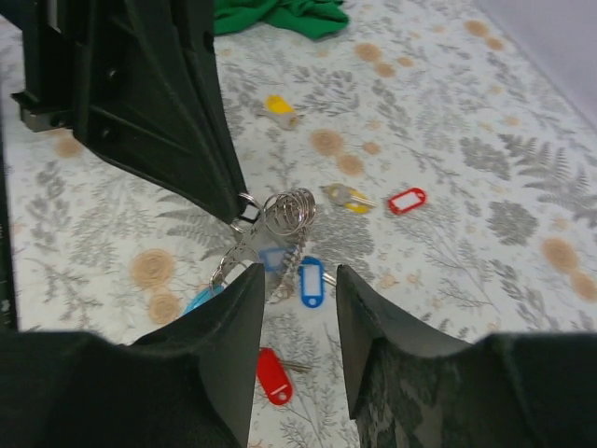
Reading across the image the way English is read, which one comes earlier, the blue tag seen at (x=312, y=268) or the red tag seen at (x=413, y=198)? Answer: the blue tag
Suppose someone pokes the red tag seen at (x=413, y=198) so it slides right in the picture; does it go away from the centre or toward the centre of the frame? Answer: away from the centre
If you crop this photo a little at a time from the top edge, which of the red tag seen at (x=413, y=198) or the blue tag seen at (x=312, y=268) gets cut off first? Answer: the red tag
